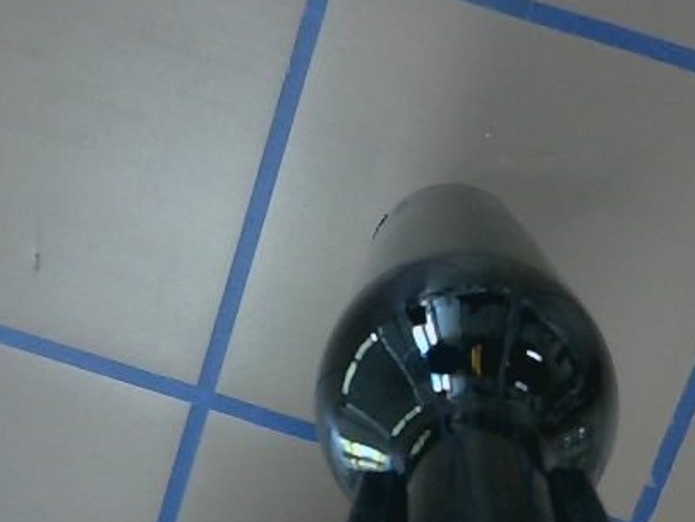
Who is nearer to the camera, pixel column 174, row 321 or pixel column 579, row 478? pixel column 579, row 478
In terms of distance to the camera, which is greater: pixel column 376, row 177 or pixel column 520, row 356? pixel column 376, row 177
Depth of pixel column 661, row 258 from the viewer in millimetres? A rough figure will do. around 387 mm
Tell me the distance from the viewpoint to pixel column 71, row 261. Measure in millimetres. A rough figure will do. around 427 mm
